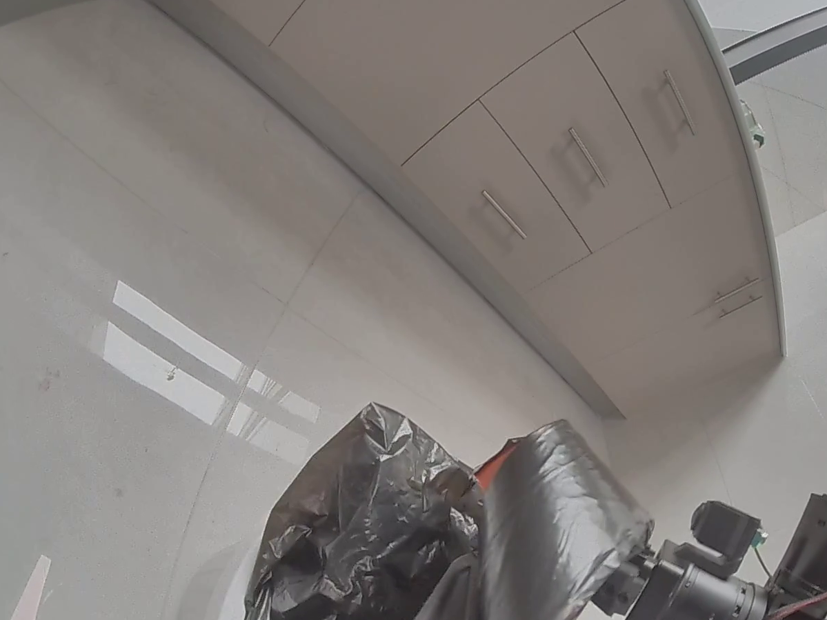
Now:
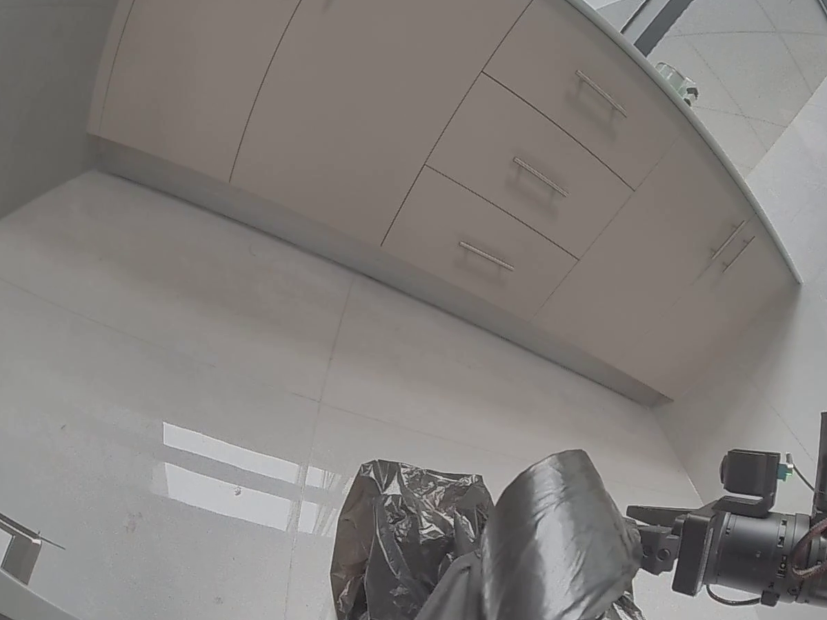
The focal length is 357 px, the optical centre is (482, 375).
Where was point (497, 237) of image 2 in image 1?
[522, 200]
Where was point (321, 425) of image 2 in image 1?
[280, 329]
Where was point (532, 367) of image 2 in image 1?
[506, 341]
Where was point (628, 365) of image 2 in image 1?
[597, 371]
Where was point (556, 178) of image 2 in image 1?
[602, 166]
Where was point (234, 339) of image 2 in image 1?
[217, 210]
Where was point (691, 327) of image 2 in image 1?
[669, 357]
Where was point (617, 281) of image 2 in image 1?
[619, 288]
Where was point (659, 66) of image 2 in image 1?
[741, 101]
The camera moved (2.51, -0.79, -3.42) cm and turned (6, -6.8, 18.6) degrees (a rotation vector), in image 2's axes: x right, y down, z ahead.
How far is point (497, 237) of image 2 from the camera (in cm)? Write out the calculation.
In image 1: (522, 200)
Lens distortion: too large to triangulate
Depth: about 81.4 cm
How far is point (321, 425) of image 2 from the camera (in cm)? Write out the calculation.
In image 1: (280, 329)
Lens distortion: too large to triangulate
Depth: about 52.0 cm
